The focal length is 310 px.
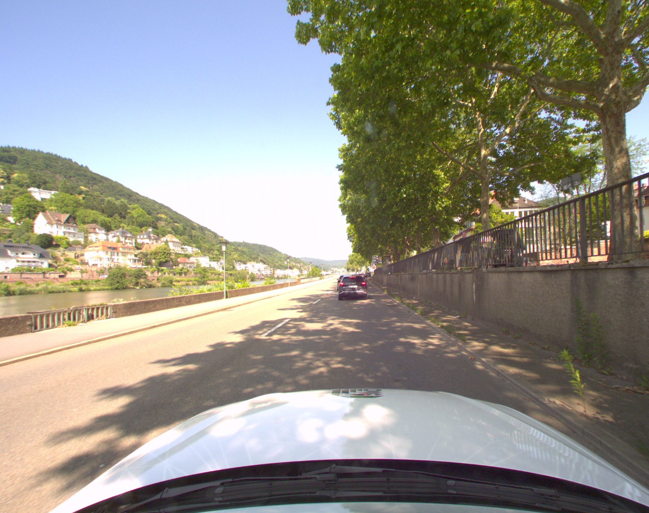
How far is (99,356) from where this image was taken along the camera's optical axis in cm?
695

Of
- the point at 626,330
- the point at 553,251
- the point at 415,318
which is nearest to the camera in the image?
the point at 626,330

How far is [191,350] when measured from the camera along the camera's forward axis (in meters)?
6.84

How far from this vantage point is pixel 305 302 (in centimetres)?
1779

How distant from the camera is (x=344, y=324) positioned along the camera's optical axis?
30.9ft

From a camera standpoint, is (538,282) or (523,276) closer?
(538,282)

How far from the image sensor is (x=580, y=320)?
4.09 meters

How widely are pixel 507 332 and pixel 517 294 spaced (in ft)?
3.12

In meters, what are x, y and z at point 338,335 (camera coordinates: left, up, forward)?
(-0.37, -1.98, 7.71)

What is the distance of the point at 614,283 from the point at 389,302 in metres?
12.9

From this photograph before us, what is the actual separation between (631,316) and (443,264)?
28.4 feet

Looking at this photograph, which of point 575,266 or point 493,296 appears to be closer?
point 575,266

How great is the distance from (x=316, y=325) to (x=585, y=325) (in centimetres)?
682

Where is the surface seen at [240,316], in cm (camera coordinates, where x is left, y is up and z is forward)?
(336, -245, 1276)

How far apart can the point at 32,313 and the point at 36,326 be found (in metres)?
0.41

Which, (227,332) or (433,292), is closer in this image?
(227,332)

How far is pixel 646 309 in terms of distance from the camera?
3.10 m

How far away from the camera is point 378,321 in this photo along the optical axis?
9.68 meters

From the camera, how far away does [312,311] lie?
1305 centimetres

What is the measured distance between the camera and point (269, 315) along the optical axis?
41.0ft

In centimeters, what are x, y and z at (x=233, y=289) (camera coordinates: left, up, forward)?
(783, -290, 2749)

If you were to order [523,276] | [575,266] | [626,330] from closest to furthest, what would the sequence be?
[626,330]
[575,266]
[523,276]

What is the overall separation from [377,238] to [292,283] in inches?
583
